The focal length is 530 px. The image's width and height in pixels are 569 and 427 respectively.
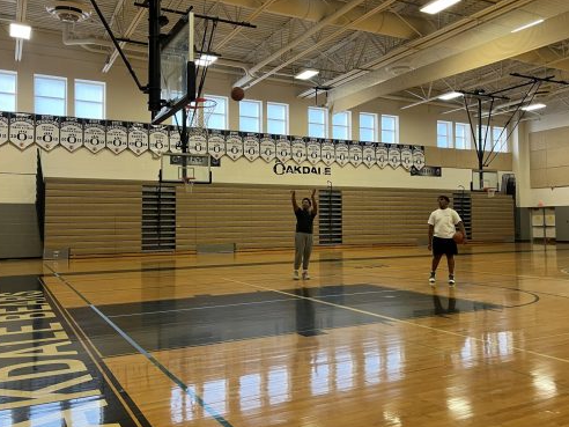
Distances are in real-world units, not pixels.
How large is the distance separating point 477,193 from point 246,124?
11914mm

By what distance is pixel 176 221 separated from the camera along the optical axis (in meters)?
19.4

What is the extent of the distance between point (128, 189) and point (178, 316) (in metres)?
13.1

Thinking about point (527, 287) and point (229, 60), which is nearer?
point (527, 287)

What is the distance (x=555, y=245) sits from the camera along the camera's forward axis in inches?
895

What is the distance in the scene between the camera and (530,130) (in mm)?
26707

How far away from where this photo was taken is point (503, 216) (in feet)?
85.4

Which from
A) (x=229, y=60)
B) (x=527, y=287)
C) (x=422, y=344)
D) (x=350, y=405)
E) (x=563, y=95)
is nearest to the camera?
(x=350, y=405)

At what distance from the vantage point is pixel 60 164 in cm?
1794

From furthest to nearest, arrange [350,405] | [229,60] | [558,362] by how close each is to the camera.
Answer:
[229,60], [558,362], [350,405]

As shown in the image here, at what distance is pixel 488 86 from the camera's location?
70.9 feet

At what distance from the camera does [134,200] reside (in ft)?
61.5

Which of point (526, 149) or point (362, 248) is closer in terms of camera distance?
point (362, 248)

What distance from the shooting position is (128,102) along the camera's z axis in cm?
1901

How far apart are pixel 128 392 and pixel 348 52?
665 inches

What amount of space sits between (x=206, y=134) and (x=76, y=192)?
16.2 ft

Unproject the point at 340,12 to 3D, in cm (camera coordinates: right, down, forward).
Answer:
(142, -509, 1322)

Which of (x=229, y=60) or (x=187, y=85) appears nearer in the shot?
(x=187, y=85)

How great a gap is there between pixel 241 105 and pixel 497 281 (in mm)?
13681

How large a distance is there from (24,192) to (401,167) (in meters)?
15.4

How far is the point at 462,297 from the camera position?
7789mm

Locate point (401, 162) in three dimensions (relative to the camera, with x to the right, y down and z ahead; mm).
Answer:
(5362, -2327, 24011)

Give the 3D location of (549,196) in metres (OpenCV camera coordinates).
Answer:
(13.08, -0.86, 25.84)
